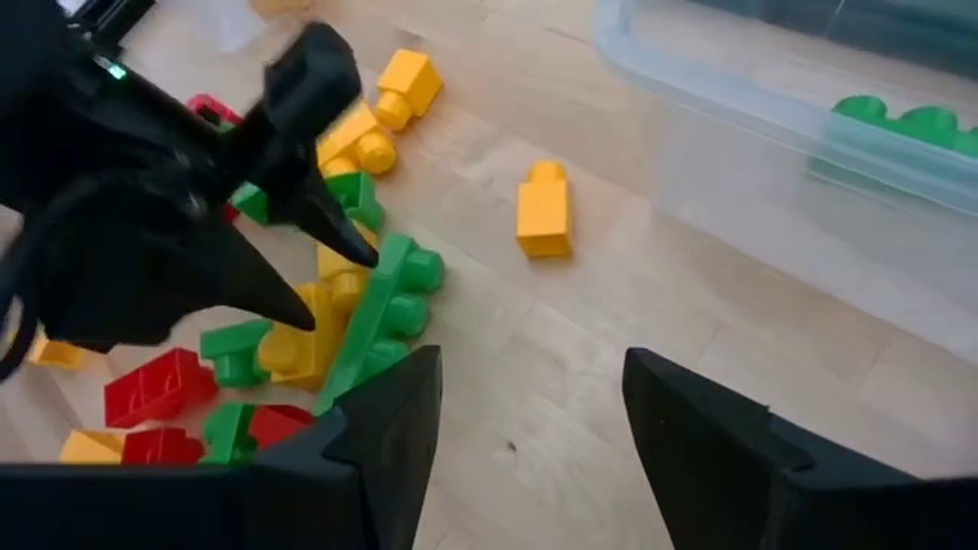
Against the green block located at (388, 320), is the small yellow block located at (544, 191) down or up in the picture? up
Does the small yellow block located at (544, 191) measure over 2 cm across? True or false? true
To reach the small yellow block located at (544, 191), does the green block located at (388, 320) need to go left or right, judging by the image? right
